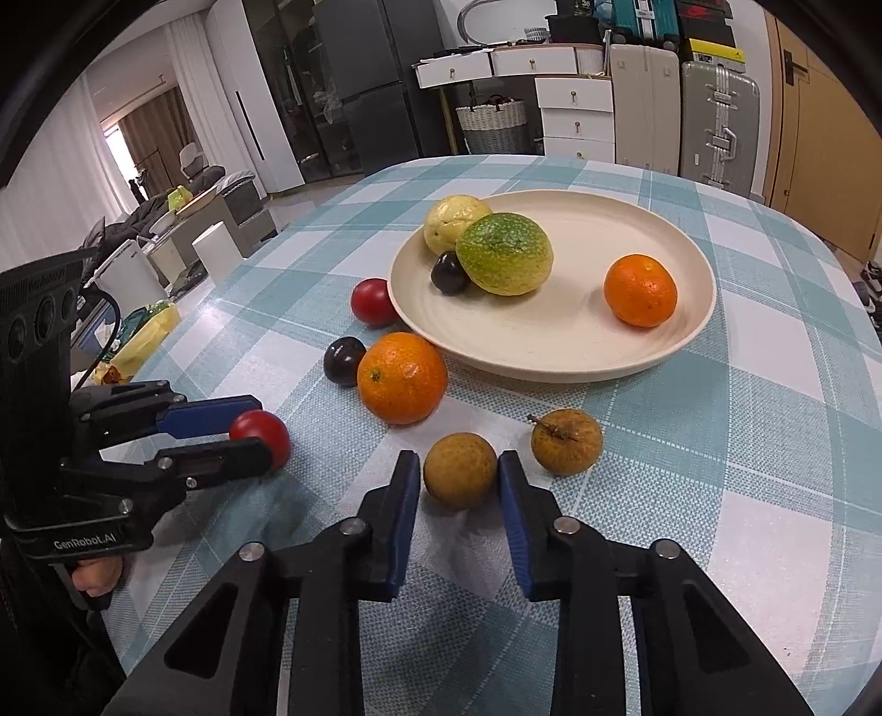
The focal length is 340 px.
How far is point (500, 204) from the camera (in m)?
0.25
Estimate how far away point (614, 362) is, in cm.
15.1
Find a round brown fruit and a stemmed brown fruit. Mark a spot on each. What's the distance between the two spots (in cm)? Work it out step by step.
Round brown fruit: pixel (461, 477), depth ~ 11.0 cm
Stemmed brown fruit: pixel (565, 441), depth ~ 11.2 cm
Gap in the image plane ~ 3.8 cm
Depth gap = 11.2 - 11.0 = 0.2 cm
Distance = sqrt(gap in the image plane**2 + depth gap**2) = sqrt(3.8**2 + 0.2**2) = 3.8 cm
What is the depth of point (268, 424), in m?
0.14
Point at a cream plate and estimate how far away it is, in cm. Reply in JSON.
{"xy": [552, 369], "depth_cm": 12.5}
